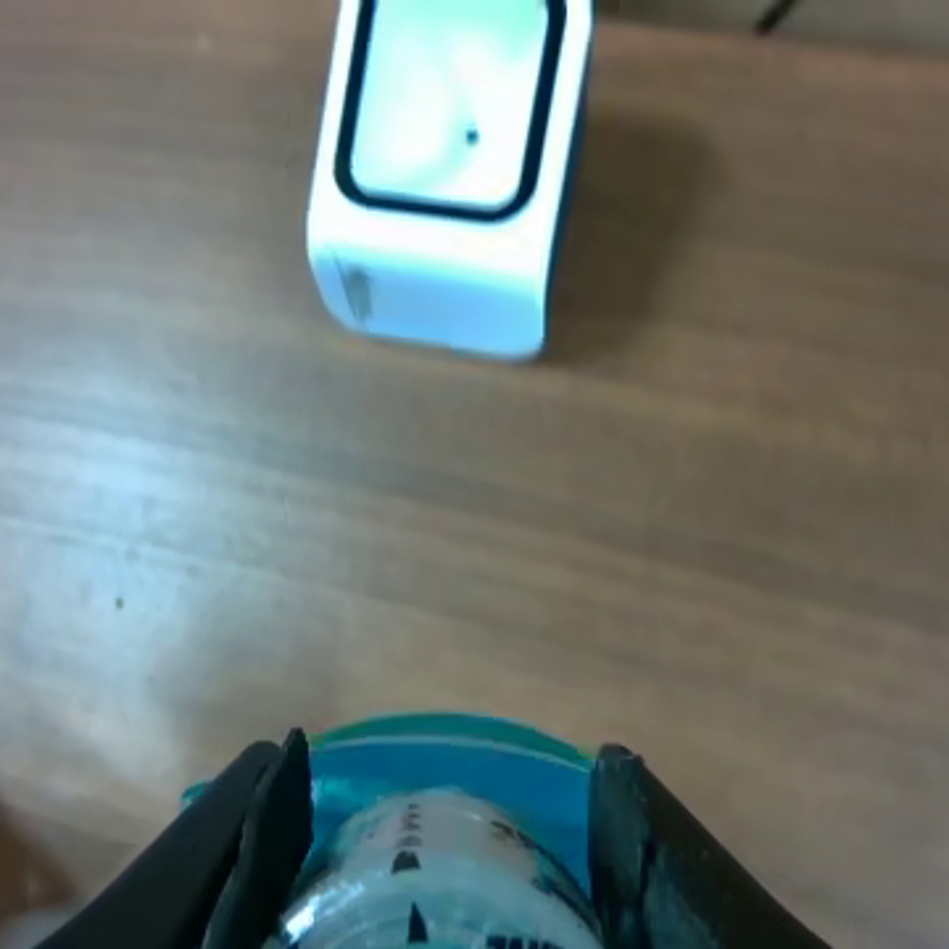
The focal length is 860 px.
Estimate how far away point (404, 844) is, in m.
0.084
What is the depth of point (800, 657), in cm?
29.9
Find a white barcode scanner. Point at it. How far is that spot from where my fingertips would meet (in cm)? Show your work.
Where the fingertips would meet: at (440, 786), depth ≈ 9.5 cm
White barcode scanner: at (460, 69), depth ≈ 29.1 cm
Forward = object depth − fingertip depth = 29.1 − 9.5 = 19.6 cm
Right of the fingertips ≈ 0.6 cm
Down from the fingertips ≈ -17.3 cm
Distance = √(forward² + right² + down²) = √(19.6² + 0.6² + (-17.3)²) = 26.1 cm
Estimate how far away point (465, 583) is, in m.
0.324
